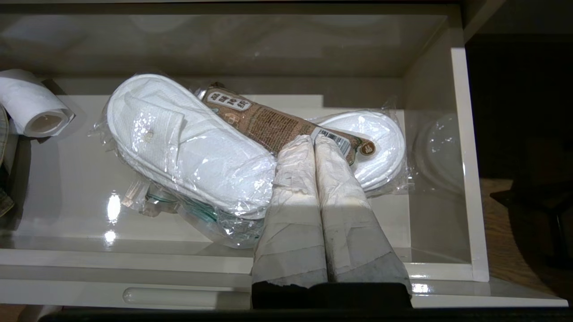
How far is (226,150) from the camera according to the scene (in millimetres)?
331

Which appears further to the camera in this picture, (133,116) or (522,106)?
(522,106)

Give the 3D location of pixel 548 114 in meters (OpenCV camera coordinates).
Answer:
(0.749, -0.143, 0.822)

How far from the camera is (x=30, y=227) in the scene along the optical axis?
42.3cm

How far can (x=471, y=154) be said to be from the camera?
28.3 centimetres

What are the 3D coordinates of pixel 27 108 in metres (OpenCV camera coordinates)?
(-0.371, -0.079, 0.406)

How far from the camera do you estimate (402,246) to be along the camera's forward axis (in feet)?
1.340

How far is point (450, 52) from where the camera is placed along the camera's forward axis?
0.304 meters

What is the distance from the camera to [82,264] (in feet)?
0.880

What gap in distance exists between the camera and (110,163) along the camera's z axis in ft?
1.432

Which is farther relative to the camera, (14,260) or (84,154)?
(84,154)

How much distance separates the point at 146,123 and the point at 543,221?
3.244 feet

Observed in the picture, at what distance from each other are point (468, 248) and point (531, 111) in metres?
0.802

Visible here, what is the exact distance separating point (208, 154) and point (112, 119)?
151 millimetres

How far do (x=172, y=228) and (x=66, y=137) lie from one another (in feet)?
0.744

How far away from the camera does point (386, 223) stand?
41.2 cm

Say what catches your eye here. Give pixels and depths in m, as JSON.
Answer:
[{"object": "brown packet", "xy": [269, 121], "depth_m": 0.365}, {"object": "slippers", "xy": [188, 143], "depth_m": 0.337}, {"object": "roll", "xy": [31, 108], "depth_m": 0.407}]

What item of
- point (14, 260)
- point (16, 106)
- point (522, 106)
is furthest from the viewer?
point (522, 106)
